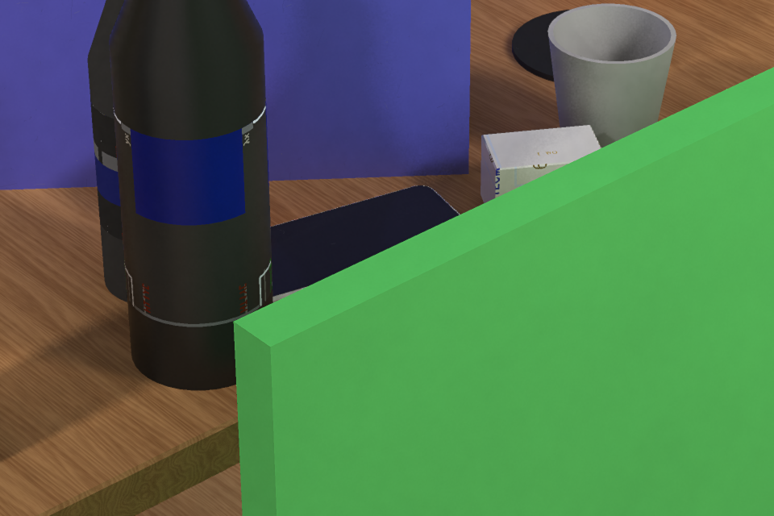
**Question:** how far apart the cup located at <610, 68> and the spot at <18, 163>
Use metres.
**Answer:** About 0.35 m.

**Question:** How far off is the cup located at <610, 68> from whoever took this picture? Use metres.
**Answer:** About 1.49 m.

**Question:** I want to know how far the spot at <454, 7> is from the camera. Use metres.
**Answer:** About 1.48 m.

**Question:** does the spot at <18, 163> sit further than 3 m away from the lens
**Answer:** No.

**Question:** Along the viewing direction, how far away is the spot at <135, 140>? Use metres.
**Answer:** About 1.29 m.

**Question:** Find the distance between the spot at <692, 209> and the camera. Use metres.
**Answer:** About 1.00 m.

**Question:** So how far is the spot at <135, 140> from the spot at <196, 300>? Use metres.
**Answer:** About 0.09 m.

